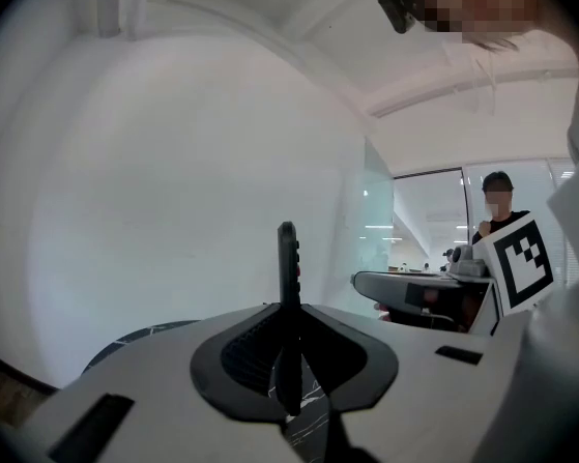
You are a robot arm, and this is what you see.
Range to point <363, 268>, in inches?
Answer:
It's about 48.0 inches away.
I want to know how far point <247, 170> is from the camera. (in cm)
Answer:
72.6 centimeters from the camera.
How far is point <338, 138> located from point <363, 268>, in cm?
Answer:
Close to 111.7 centimeters.
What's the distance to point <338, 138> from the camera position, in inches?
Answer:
45.8 inches or so.
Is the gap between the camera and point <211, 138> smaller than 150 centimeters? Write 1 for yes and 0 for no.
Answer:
1
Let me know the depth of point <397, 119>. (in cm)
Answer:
It's 176.8 centimeters away.
